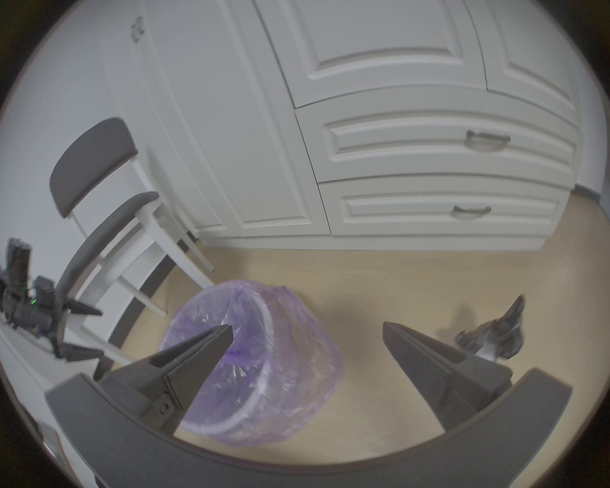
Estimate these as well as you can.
Could you tell me how far apart point (267,201) and point (262,311) really are? Answer in a sentence.
Going straight from point (267,201) to point (262,311) covers 0.380 m.

Where along the depth axis is point (267,201), counting from the camera? Answer in a sentence.
The picture puts point (267,201) at a depth of 0.508 m.

How far apart are point (268,326) and point (258,170) in real space, point to point? Answer in a sentence.
Measured in 3D, the distance from point (268,326) to point (258,170) is 0.403 m.

Say the depth of point (258,170). Answer in a sentence.
Point (258,170) sits 0.431 m from the camera.

